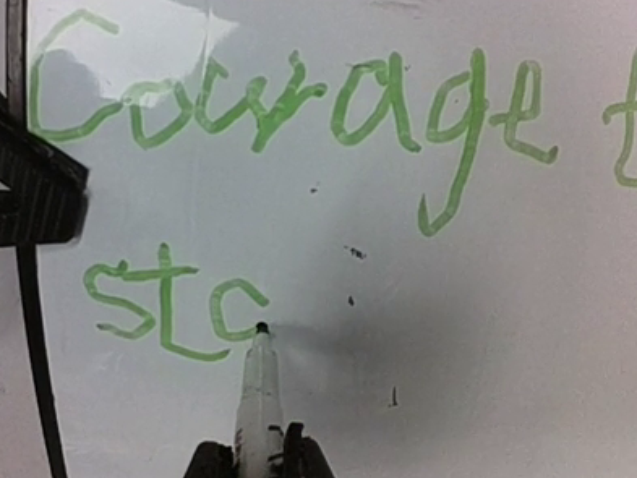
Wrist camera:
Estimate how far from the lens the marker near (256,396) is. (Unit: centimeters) About 11.1 centimetres.
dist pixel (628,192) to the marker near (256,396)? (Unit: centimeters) ~11.1 centimetres
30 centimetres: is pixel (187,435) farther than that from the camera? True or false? False.
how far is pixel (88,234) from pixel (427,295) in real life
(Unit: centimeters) Straight line: 9.0 centimetres.
